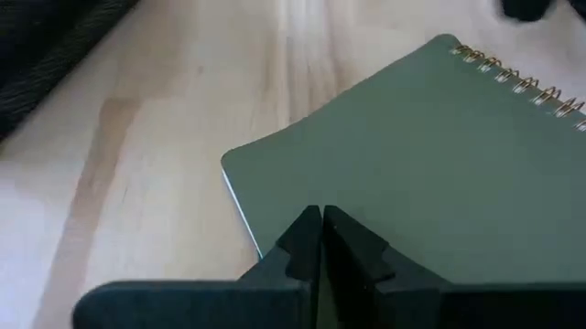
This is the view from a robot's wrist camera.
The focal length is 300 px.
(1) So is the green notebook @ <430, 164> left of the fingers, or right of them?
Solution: Right
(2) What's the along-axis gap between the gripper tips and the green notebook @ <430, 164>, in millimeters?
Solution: 20 mm
